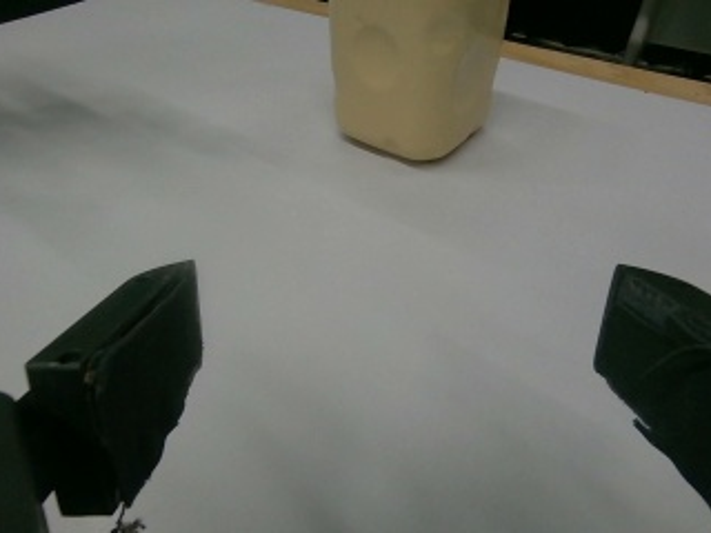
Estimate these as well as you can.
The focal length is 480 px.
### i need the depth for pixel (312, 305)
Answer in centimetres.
21.9

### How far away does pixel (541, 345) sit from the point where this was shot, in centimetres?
20.1

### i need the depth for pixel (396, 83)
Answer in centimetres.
26.1

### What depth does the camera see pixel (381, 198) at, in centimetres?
27.4

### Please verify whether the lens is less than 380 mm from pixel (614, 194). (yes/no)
Yes.

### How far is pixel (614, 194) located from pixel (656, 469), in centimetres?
16.1

